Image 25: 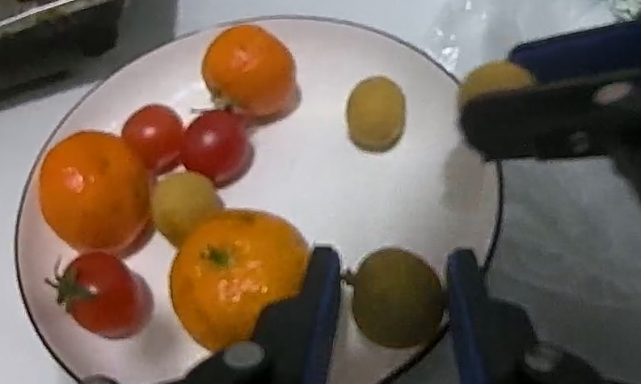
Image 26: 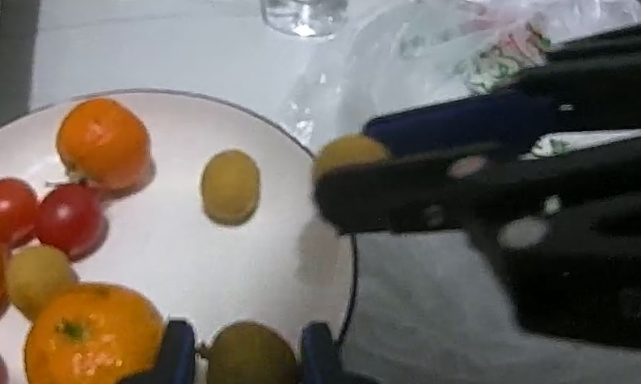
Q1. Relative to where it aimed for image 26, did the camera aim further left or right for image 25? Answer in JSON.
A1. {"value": "left"}

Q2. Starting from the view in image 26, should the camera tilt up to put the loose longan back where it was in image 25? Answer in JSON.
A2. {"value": "no"}

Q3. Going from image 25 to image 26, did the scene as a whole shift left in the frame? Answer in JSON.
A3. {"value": "yes"}

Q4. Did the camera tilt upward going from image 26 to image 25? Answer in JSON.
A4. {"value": "no"}

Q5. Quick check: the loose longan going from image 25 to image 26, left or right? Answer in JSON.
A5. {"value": "left"}

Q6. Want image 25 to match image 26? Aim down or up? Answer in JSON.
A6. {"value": "up"}

